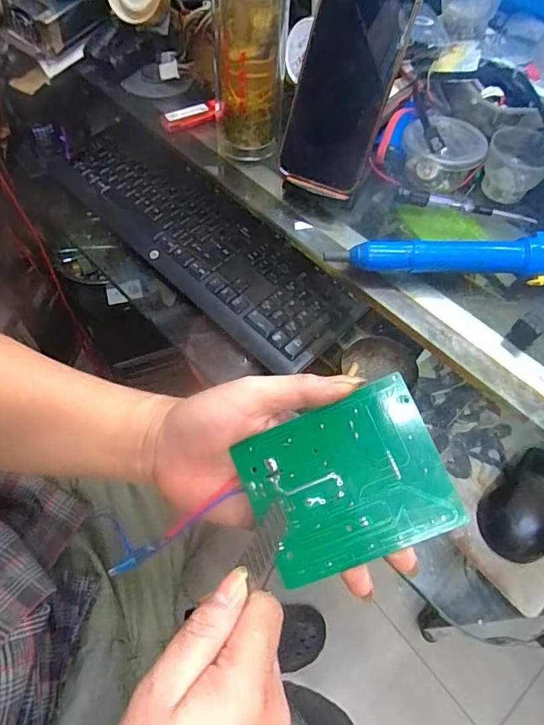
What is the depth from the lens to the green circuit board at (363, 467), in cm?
27.9
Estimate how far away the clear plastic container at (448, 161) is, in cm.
47.5
